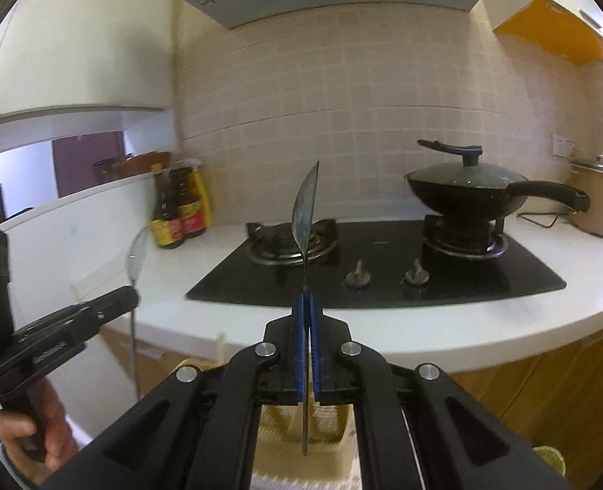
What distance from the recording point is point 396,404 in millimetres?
54

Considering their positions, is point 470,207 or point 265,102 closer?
point 470,207

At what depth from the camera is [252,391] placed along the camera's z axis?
62 millimetres

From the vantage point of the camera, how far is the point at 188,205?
76.4 cm

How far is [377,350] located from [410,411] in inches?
9.03

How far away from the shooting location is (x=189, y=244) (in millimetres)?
750

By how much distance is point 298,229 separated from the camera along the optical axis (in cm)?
13.4

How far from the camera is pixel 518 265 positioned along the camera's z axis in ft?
1.18

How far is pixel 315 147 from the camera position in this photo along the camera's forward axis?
2.514ft

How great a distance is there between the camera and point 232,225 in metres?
0.89

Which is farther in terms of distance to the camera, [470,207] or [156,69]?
[156,69]

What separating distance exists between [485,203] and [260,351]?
1.496 feet

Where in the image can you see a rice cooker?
(596, 203)

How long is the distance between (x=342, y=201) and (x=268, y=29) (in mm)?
684

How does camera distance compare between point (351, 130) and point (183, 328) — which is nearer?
point (183, 328)

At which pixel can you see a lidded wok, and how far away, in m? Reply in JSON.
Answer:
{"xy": [466, 187], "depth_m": 0.359}

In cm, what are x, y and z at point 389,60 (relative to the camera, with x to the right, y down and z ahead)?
(27.6, -58.2, 59.7)

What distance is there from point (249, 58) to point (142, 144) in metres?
0.58

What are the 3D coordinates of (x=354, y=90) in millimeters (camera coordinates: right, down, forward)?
(165, -483, 666)

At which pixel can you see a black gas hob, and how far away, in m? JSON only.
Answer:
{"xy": [381, 268], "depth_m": 0.447}
